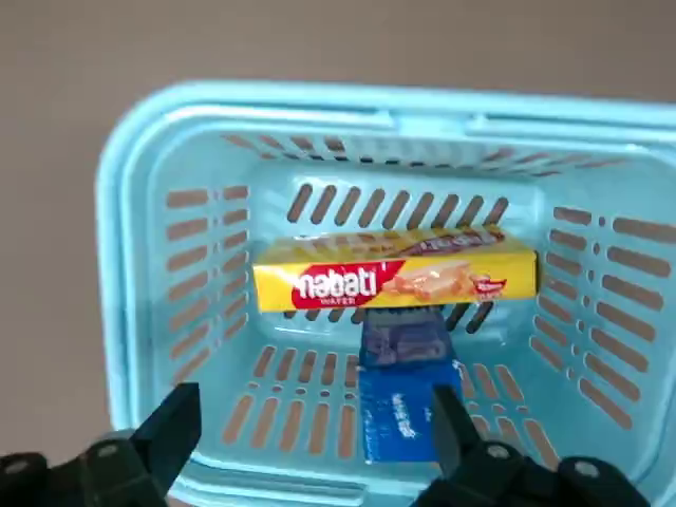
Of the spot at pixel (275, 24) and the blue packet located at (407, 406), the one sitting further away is the spot at pixel (275, 24).
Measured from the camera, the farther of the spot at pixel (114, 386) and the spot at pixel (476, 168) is the spot at pixel (476, 168).
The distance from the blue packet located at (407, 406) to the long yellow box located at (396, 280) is 9.4cm.
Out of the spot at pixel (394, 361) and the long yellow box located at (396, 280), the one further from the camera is the long yellow box located at (396, 280).
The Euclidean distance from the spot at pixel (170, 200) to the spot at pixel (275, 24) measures 20.1cm.
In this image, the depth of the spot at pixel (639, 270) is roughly 24.4cm.
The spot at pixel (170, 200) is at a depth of 23.7cm.
